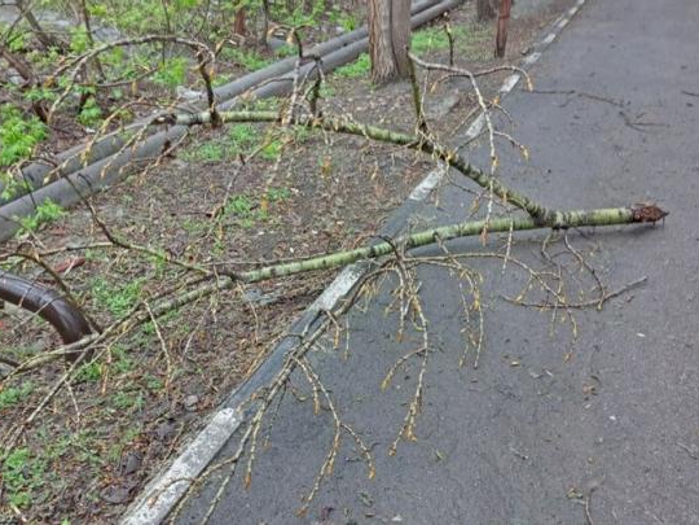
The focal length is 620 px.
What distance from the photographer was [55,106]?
7.89 feet

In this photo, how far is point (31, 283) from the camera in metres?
3.00

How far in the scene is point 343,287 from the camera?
3894 millimetres

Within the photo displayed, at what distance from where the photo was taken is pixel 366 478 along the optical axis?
2.73 m

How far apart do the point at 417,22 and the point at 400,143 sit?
275 inches

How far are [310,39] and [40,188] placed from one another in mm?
5435

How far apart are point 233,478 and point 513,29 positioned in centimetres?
894

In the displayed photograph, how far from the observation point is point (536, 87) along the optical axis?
716cm

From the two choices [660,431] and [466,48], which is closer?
[660,431]

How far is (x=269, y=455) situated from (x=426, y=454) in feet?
2.37

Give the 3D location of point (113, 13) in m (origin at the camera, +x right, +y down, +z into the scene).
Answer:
(-2.62, -2.76, 6.83)

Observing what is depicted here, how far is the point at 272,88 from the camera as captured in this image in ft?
21.7

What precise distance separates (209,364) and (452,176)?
2870 mm

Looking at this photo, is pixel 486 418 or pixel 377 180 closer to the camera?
pixel 486 418

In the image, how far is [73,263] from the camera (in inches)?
160

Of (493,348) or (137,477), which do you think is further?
(493,348)

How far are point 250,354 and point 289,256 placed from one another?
1.02 meters

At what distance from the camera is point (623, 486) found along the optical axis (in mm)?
2678

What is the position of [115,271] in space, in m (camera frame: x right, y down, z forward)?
(-1.56, 0.06, 4.11)

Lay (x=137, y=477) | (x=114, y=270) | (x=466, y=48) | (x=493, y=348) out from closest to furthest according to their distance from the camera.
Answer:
(x=137, y=477)
(x=493, y=348)
(x=114, y=270)
(x=466, y=48)

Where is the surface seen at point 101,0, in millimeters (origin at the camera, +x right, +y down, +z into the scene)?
(-2946, -3108, 7311)

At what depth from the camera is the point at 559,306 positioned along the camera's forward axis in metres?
3.71

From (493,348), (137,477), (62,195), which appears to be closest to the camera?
(137,477)
